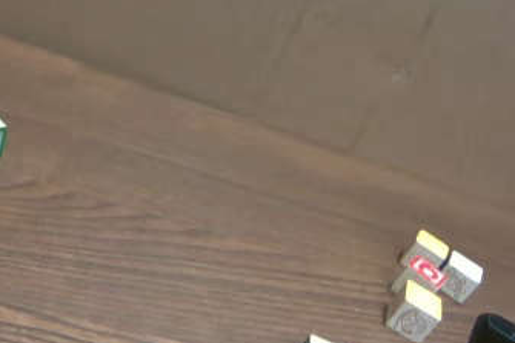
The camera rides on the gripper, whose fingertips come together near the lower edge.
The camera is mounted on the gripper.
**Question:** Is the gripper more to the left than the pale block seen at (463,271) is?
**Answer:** yep

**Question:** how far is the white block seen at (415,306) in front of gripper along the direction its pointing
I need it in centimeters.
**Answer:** 22.3 centimeters

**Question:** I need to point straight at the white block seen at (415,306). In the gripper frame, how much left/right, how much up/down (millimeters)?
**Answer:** 167 millimeters right and 193 millimeters down

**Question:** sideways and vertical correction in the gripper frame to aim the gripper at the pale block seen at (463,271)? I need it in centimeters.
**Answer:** 24.4 centimeters right and 21.6 centimeters down

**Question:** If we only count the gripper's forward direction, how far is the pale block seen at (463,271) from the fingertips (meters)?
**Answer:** 0.294 meters

